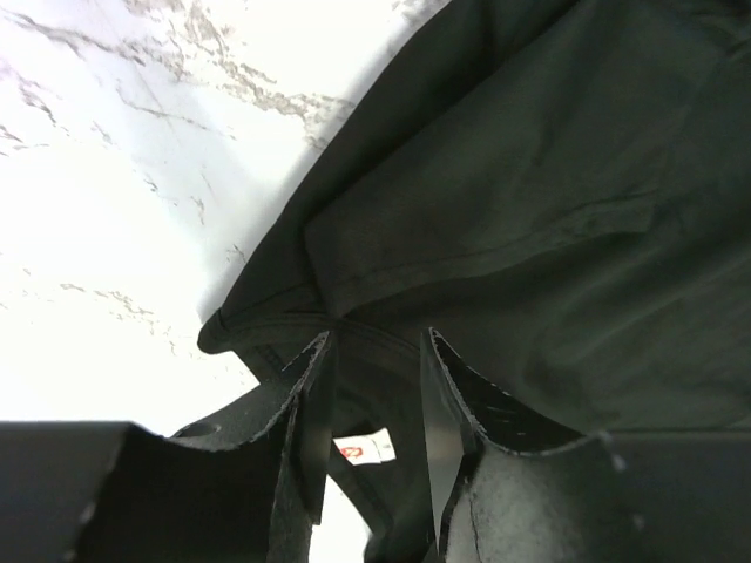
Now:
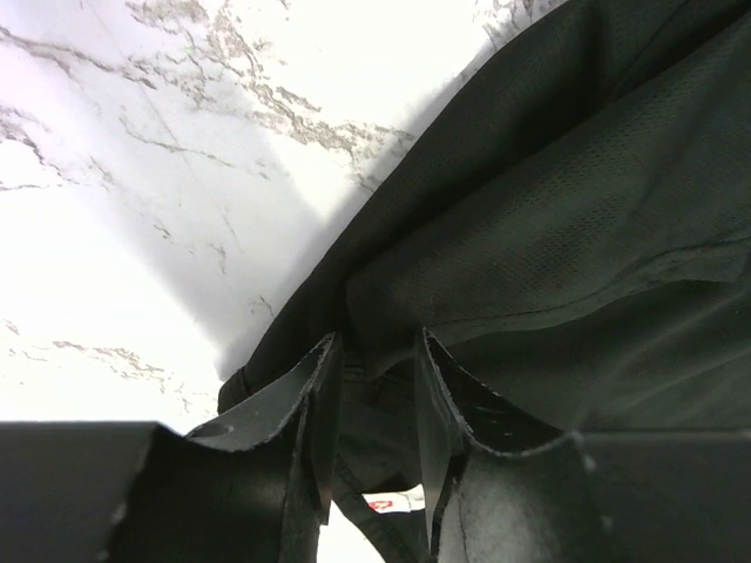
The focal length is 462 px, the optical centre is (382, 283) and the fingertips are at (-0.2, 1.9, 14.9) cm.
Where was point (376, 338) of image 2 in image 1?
[335, 282]
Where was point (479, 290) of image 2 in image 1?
[417, 235]
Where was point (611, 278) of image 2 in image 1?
[532, 222]
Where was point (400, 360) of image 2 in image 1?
[359, 305]
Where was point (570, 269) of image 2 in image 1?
[492, 212]
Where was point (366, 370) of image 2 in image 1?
[328, 314]
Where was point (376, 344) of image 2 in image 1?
[335, 288]
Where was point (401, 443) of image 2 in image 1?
[367, 391]
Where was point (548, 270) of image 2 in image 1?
[474, 214]
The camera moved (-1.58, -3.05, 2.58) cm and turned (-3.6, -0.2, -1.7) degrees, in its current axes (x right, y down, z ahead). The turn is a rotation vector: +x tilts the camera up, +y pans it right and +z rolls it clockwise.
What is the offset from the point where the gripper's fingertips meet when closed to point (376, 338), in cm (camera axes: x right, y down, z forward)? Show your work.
Match in image 1: (335, 282)
Lens distortion: small
Without the rotation = (335, 282) rotated by (3.6, 0.2, 1.7) degrees = (337, 252)
Disparity in y = 252 - 338 = -86 px
Pixels from centre = 252 - 283 = -31 px
Depth = (focal length * move down - pixels from centre * move ahead) / disparity = (462 * (-3.05) - (-31) * 2.58) / (-86) = (-1409.1 - (-79.98)) / (-86) = -1329.12 / (-86) = 15.5 cm
Right of the camera = (x - centre x) * depth / focal length = (376 - 382) * 15.5 / 462 = -0.2 cm
Down from the camera = (y - centre y) * depth / focal length = (338 - 283) * 15.5 / 462 = 1.8 cm
From the fingertips = (right, down, depth) - fingertips = (-0.2, 1.8, 15.5) - (-0.2, 1.9, 14.9) = (0.0, -0.1, 0.6) cm
Between the fingers? yes
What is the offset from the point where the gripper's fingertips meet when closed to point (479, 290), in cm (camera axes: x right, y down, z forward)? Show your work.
Match in image 1: (417, 235)
Lens distortion: small
Without the rotation = (417, 235) rotated by (3.6, 0.2, 1.7) degrees = (421, 207)
Disparity in y = 207 - 290 = -83 px
Pixels from centre = 207 - 283 = -76 px
Depth = (focal length * move down - pixels from centre * move ahead) / disparity = (462 * (-3.05) - (-76) * 2.58) / (-83) = (-1409.1 - (-196.08)) / (-83) = -1213.02 / (-83) = 14.6 cm
Right of the camera = (x - centre x) * depth / focal length = (479 - 382) * 14.6 / 462 = 3.1 cm
Down from the camera = (y - centre y) * depth / focal length = (290 - 283) * 14.6 / 462 = 0.2 cm
From the fingertips = (right, down, depth) - fingertips = (3.1, 0.2, 14.6) - (-0.2, 1.9, 14.9) = (3.3, -1.7, -0.3) cm
Between the fingers? maybe
